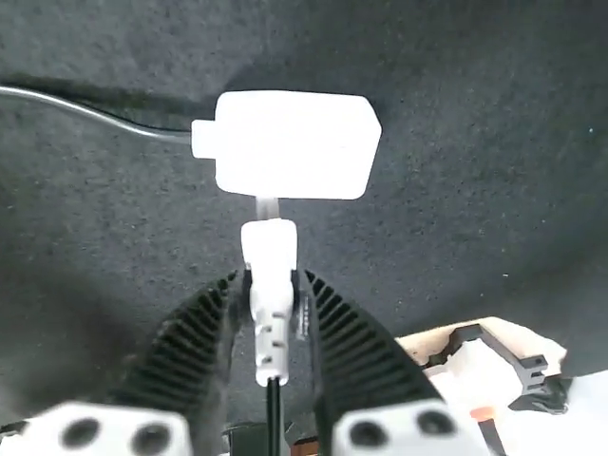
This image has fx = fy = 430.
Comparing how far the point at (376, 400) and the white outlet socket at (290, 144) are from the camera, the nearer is the point at (376, 400).
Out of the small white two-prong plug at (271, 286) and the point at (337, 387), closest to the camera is the point at (337, 387).
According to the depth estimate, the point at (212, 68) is 130mm from the camera.
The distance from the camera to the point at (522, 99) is 145mm.
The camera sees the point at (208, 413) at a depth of 83mm.
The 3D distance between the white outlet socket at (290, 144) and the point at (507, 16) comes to 74mm.
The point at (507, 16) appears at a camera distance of 127mm.
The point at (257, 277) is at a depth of 122mm.
